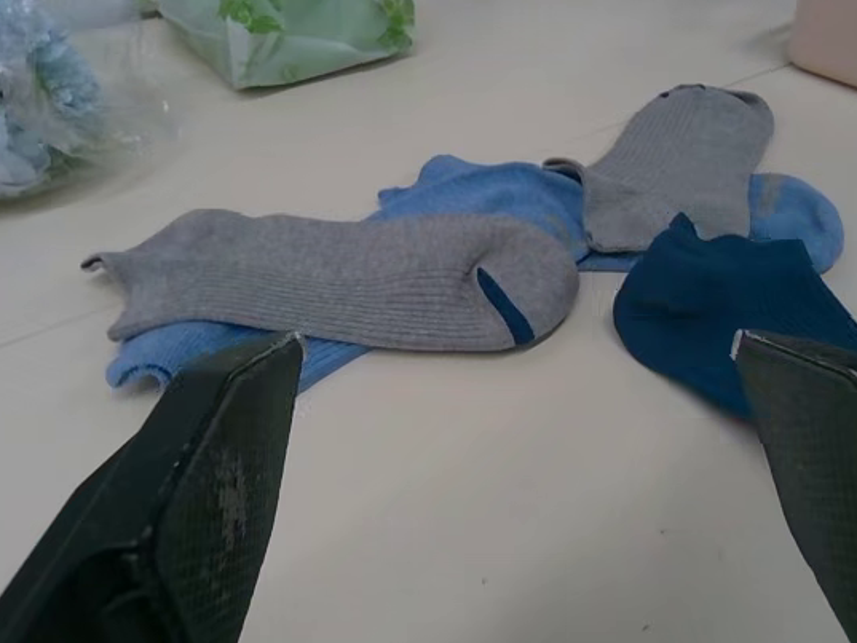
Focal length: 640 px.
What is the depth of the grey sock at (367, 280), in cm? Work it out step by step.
True span ≈ 19.5 cm
Endpoints: (112, 276), (576, 285)
Apparent span = √((576 - 112)² + (285 - 276)²) = 464 px
Depth = focal length · true span / apparent span = 640 · 19.5 / 464 = 26.9 cm
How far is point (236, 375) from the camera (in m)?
0.076
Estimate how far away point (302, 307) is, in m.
0.250
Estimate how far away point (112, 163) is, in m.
0.363
